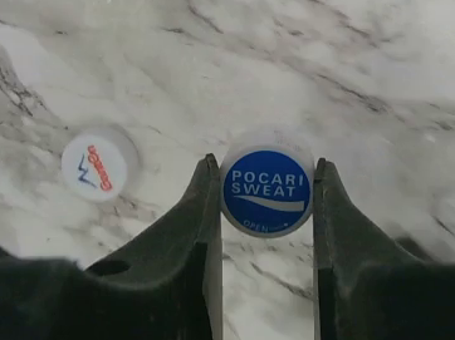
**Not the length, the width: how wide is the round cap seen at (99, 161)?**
3.3 centimeters.

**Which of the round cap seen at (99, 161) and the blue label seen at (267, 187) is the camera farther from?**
The round cap.

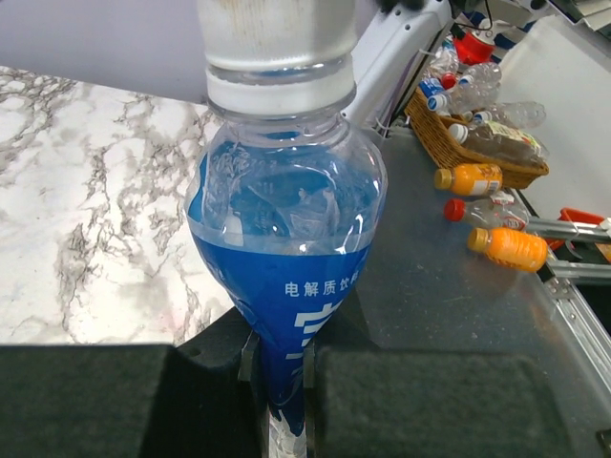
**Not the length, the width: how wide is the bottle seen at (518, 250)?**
6.2 centimeters.

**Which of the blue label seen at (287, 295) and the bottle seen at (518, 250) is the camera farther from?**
The bottle.

